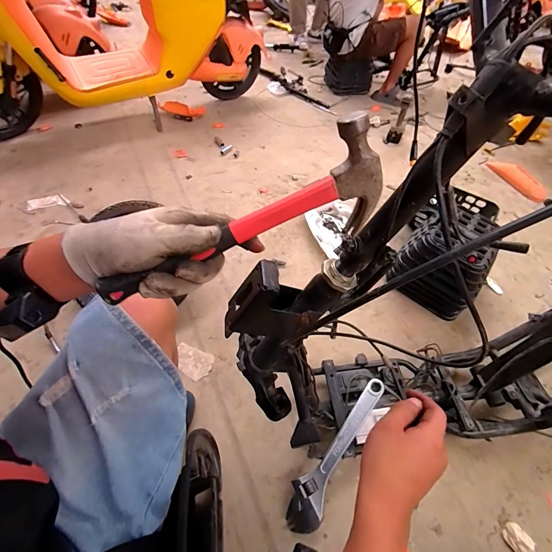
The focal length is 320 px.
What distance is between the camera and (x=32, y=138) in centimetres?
166.7

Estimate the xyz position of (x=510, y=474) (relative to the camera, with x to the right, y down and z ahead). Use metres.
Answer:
(0.608, 0.514, 0.822)

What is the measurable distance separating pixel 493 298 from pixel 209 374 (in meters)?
1.081

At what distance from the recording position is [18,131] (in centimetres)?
165.5

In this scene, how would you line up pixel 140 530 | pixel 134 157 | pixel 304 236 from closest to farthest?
pixel 140 530 → pixel 304 236 → pixel 134 157

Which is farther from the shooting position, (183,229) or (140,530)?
(140,530)

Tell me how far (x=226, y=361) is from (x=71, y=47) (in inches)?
80.44

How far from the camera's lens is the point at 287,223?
1.360m

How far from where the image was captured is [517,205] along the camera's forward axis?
5.514ft

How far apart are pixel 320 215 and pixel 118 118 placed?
1.426m

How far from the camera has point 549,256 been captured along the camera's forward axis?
4.782ft

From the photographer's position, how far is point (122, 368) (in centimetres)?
43.8

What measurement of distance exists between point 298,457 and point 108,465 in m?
0.499

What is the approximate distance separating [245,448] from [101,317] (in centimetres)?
54.7

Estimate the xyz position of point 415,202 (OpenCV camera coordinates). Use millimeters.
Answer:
(128, -67, 291)

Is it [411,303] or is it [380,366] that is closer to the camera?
[380,366]

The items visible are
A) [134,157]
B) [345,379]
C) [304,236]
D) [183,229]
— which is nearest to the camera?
[183,229]

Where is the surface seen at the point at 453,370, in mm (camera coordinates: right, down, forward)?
(554, 297, 994)

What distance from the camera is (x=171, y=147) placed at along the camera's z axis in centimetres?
176.1

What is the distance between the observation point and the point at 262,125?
206.4 cm

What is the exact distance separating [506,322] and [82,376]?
4.356 ft

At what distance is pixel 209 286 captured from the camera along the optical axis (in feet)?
3.667

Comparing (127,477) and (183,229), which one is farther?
(127,477)
